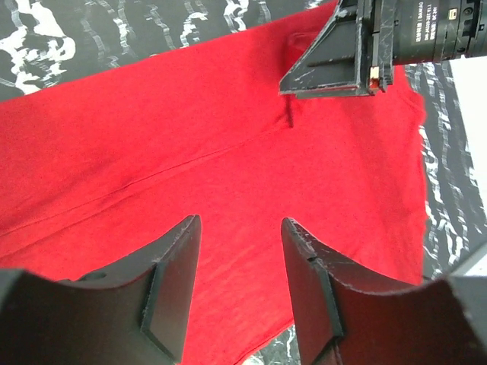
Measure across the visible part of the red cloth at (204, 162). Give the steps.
Physical size ≈ 36.5 cm
Endpoints: (172, 52), (260, 347)
Size in pixels = sqrt((260 - 172)^2 + (347 - 52)^2) = 308 px
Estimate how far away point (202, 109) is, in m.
0.329
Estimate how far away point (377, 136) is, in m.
0.445
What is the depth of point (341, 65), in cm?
26.4
